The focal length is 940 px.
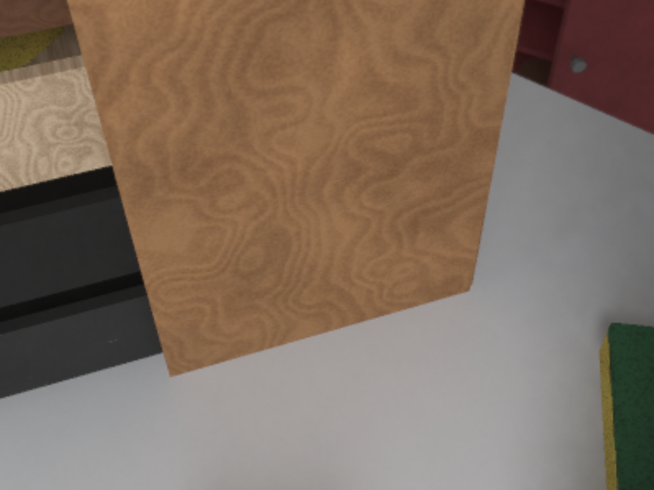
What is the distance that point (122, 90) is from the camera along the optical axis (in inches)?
15.26

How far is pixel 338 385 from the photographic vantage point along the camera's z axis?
0.556 meters

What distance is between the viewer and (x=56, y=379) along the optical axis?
0.549 m

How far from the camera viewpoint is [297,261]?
51.5cm

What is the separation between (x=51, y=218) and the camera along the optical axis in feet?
1.474

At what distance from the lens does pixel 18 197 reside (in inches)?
20.82

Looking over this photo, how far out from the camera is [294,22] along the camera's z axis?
1.276 ft
